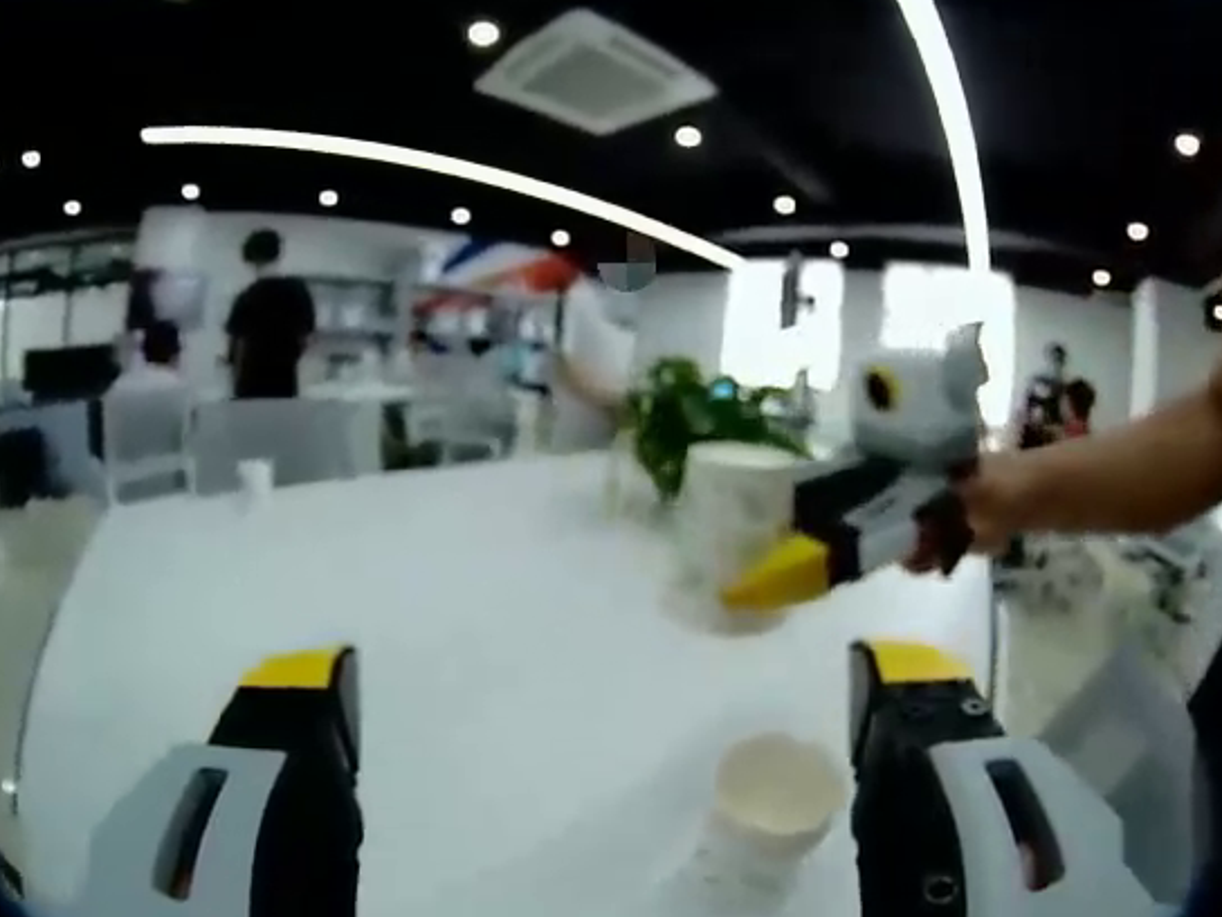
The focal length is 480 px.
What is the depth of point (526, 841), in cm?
23.4
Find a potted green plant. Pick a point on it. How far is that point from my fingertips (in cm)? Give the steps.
Where the fingertips would meet: pixel (582, 630), depth ≈ 12.4 cm
Potted green plant: pixel (681, 410), depth ≈ 78.1 cm
Ahead = object depth − fingertip depth = 78.1 − 12.4 = 65.7 cm
Right of the fingertips ≈ 15.0 cm
Down from the fingertips ≈ -10.9 cm
Straight-line distance = √(ahead² + right² + down²) = √(65.7² + 15.0² + (-10.9)²) = 68.3 cm
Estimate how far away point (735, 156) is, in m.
3.357
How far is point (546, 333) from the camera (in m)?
6.275
